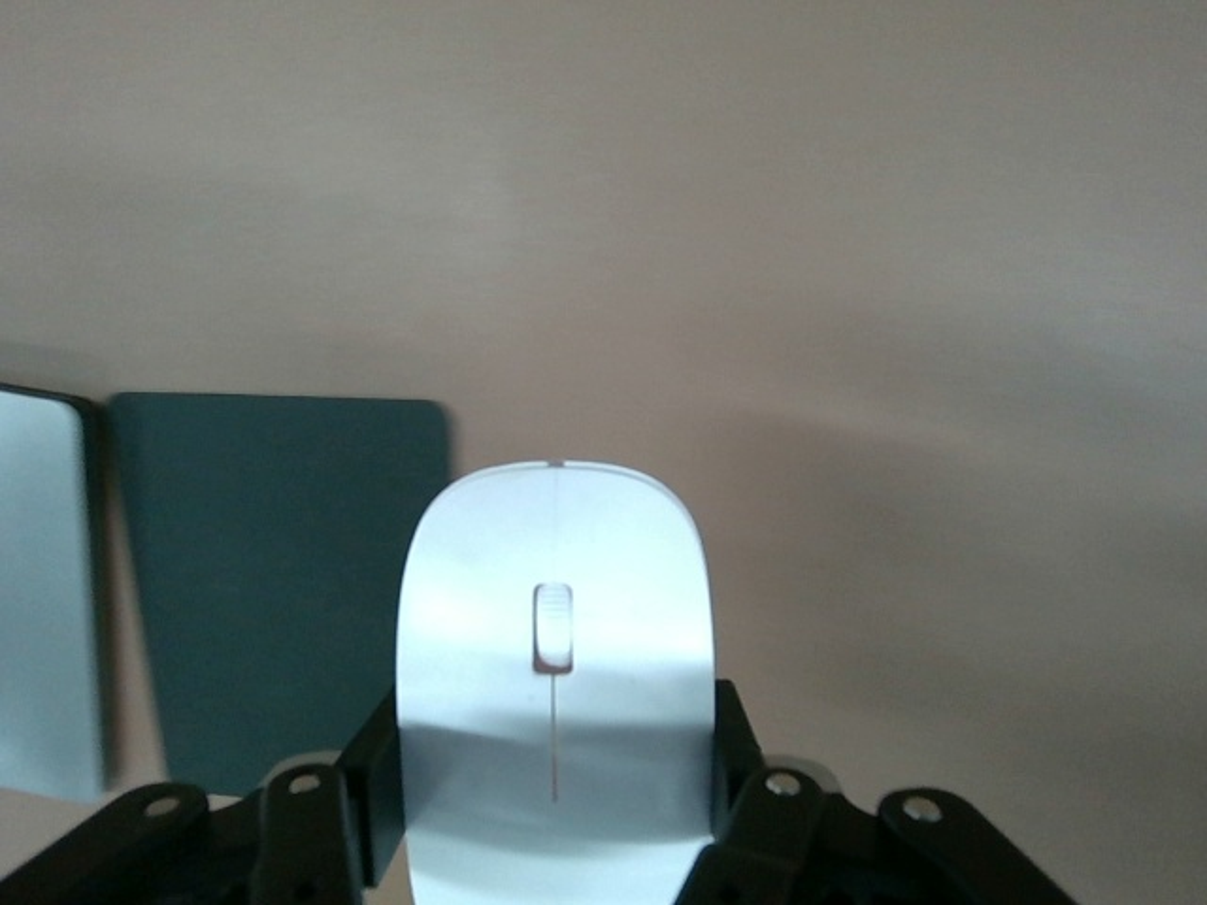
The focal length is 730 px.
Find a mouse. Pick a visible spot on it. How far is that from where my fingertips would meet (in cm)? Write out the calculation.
Where the fingertips would meet: pixel (563, 737), depth ≈ 16.4 cm
Mouse: pixel (555, 677), depth ≈ 12.8 cm
Forward = object depth − fingertip depth = 12.8 − 16.4 = -3.6 cm
Right of the fingertips ≈ 0.1 cm
Down from the fingertips ≈ -2.4 cm
Straight-line distance = √(forward² + right² + down²) = √((-3.6)² + 0.1² + (-2.4)²) = 4.3 cm
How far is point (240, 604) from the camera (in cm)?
33.8
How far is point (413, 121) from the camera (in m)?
0.28
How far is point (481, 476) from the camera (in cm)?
13.3
